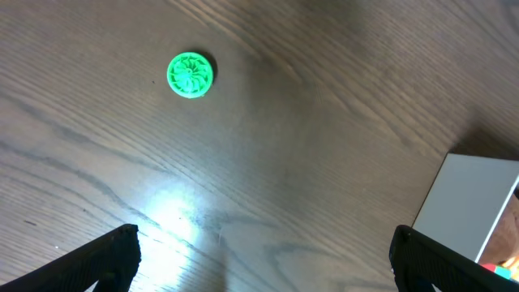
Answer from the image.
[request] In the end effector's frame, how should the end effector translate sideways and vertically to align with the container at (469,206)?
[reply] You'd move 24.5 cm to the right and 12.5 cm down.
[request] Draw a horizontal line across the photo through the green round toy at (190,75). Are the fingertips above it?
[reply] No.
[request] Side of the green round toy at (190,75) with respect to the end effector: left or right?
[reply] Left, I think.
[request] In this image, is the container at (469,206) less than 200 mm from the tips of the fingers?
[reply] No.
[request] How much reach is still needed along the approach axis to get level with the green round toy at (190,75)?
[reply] 23.6 cm from the fingertips.
